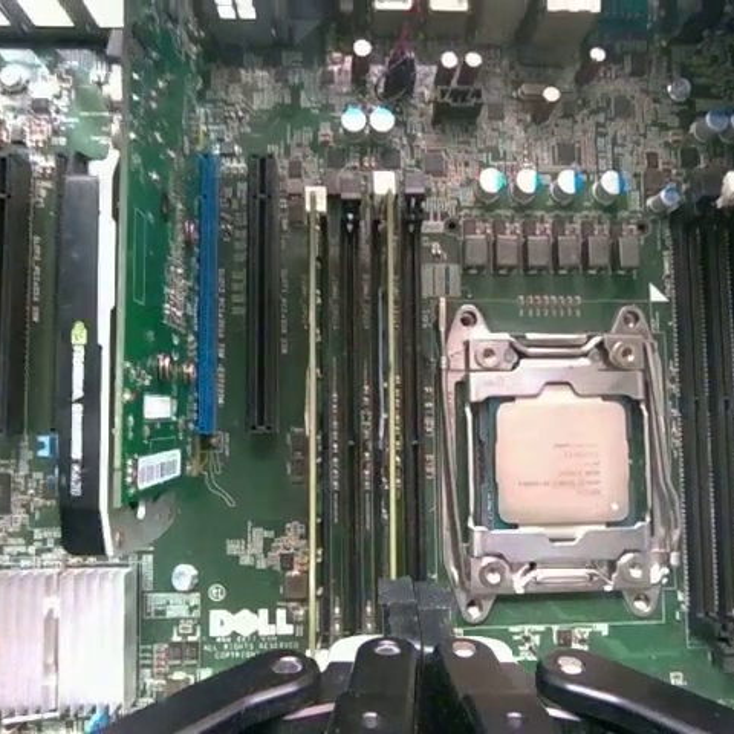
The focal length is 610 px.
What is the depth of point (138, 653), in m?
0.19
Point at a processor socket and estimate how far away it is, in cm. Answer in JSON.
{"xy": [561, 461], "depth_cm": 19.4}
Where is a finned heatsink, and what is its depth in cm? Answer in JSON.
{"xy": [54, 633], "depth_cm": 18.0}
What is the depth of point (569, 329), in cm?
20.4
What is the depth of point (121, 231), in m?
0.13
